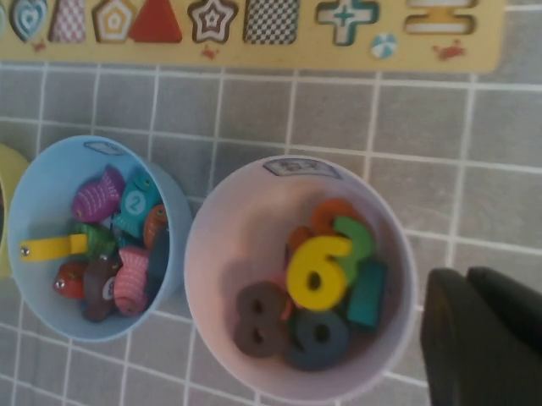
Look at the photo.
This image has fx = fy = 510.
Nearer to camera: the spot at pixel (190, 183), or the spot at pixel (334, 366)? Of the spot at pixel (190, 183) and the spot at pixel (334, 366), the shallower in depth is the spot at pixel (334, 366).
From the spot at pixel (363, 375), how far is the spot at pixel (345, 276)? The vector from the spot at pixel (363, 375) to the spot at pixel (345, 276) has a length of 4.8 cm.
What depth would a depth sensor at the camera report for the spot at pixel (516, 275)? In this image, the depth of the spot at pixel (516, 275) is roughly 25.8 cm.
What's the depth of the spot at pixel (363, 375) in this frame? The distance between the lens and the spot at pixel (363, 375) is 24.7 cm.
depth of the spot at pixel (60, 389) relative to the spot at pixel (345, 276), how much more In this image, the spot at pixel (60, 389) is behind the spot at pixel (345, 276) by roughly 11.7 cm.
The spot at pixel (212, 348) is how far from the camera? In this image, the depth of the spot at pixel (212, 348) is roughly 26.9 cm.
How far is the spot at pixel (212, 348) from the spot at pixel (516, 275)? Measured in 3D, the distance from the spot at pixel (212, 348) to the spot at pixel (516, 275) is 15.9 cm.
